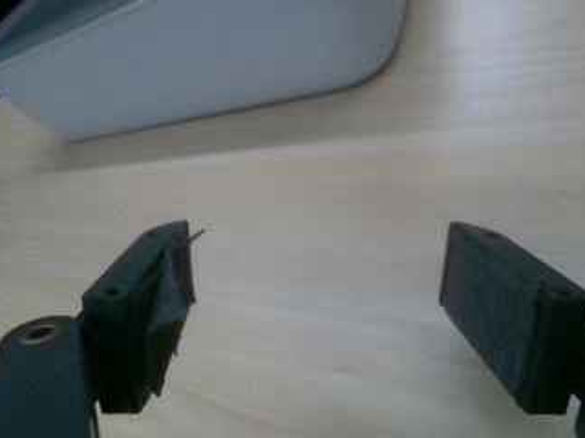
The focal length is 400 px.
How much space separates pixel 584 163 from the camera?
0.14 meters

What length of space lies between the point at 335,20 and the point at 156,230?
0.15 m

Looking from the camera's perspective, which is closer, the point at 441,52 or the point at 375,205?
the point at 375,205

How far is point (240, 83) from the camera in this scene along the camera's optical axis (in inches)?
9.19

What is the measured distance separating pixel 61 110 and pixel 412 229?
272mm

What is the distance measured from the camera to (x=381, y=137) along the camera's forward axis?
0.620ft

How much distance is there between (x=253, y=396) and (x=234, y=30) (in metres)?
0.17

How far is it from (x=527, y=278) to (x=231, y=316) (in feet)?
0.41

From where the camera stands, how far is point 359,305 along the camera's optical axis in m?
0.15

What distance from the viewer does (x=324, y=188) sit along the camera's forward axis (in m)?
0.19

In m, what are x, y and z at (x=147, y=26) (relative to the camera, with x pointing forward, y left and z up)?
(0.210, 0.078, 0.103)

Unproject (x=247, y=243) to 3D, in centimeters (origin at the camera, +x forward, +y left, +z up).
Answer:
(18.8, 2.1, -1.2)

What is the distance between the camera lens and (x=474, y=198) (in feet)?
0.50

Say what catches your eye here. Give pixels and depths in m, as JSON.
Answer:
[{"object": "box", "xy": [189, 61], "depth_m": 0.227}]

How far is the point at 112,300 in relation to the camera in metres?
0.06

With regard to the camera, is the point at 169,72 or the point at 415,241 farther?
the point at 169,72

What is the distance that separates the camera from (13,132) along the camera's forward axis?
414mm

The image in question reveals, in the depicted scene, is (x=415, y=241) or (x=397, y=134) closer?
(x=415, y=241)
